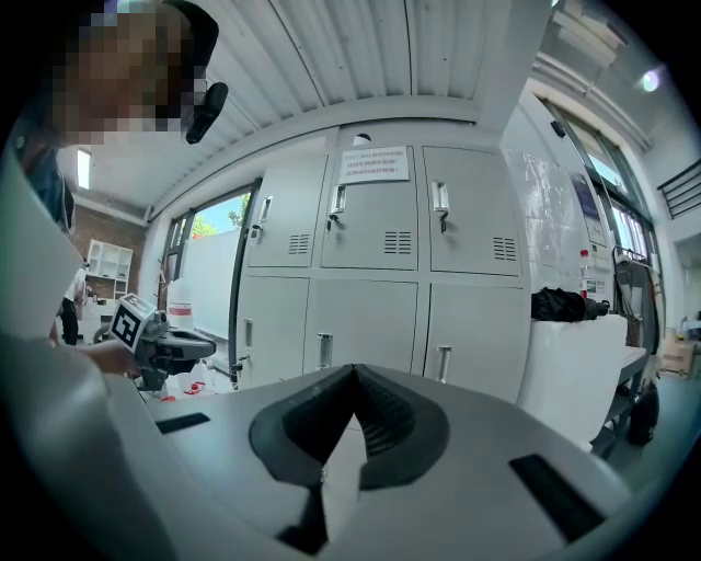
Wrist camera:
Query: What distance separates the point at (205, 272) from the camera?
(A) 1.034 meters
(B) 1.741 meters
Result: (B)
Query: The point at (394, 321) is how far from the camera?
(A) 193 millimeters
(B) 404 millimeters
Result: (B)
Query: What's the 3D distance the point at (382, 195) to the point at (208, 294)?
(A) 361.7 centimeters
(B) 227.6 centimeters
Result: (B)
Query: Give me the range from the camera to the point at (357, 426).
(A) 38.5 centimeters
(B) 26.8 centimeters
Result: (A)
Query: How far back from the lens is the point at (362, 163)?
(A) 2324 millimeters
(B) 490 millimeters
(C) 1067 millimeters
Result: (B)
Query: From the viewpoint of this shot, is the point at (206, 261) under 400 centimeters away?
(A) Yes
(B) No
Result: (A)
